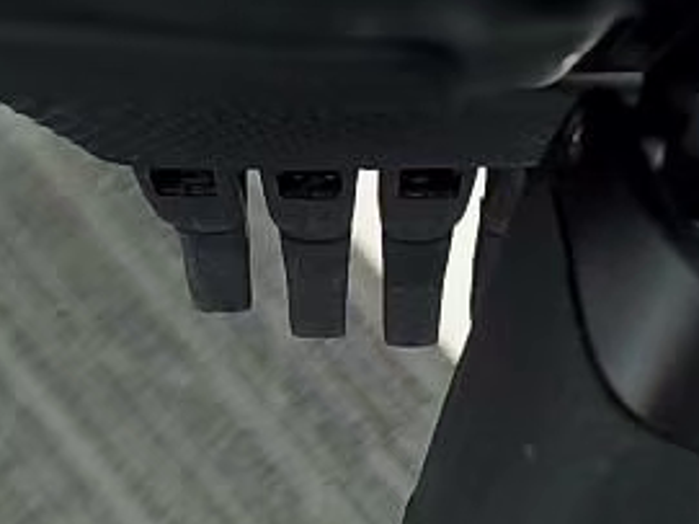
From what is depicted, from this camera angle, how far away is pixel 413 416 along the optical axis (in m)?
0.610

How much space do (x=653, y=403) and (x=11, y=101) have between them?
61mm

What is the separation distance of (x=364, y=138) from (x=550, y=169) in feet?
0.082

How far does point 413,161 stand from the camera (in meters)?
0.091

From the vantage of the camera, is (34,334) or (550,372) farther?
(34,334)

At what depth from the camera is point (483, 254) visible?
0.141 metres

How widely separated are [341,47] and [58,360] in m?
0.575

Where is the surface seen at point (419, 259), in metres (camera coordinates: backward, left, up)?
(-0.143, -0.013, 0.000)

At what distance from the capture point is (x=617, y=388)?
5.4 centimetres

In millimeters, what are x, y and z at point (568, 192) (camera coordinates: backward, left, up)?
(-60, -17, 5)

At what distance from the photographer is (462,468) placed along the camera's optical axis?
0.221 ft

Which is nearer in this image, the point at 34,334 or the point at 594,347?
the point at 594,347

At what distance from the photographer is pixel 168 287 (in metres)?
0.611

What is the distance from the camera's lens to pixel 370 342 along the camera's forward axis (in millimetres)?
622

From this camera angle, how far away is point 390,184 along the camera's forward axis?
0.385 ft

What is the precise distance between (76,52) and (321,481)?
1.821ft

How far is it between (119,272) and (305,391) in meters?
0.169

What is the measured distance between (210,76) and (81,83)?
0.037 feet

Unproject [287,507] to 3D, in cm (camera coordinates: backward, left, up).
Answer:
(-57.8, 4.7, -18.4)

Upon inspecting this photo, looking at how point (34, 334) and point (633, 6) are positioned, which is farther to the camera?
point (34, 334)

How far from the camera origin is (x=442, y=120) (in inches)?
3.11
